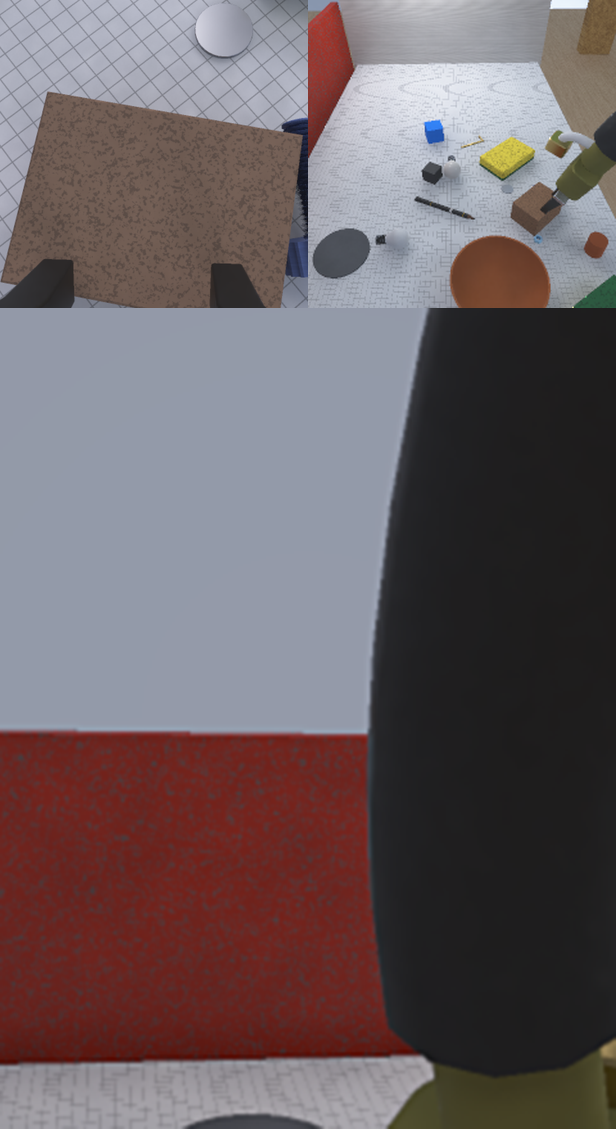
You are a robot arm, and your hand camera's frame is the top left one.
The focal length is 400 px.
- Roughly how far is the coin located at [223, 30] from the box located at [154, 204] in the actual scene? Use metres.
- ~0.090 metres
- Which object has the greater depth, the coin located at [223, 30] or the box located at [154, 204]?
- I'd go with the coin.
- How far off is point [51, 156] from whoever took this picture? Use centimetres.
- Its depth is about 11.9 centimetres.
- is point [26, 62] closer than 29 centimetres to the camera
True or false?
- True
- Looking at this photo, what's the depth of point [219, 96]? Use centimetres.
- 16.5 centimetres from the camera.
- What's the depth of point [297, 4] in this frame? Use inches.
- It's roughly 6.7 inches from the lens.
